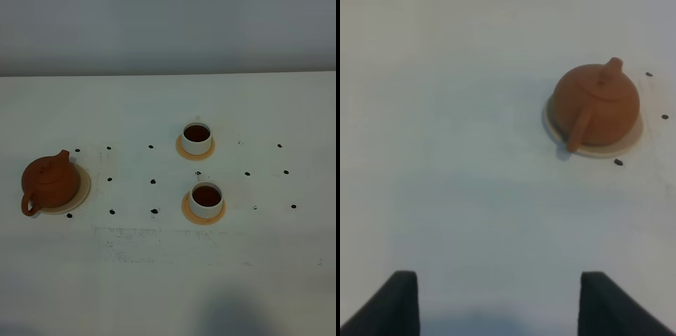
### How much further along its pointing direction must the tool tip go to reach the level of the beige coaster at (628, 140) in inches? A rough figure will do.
14 inches

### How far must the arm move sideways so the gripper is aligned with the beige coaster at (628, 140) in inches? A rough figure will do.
right 6 inches

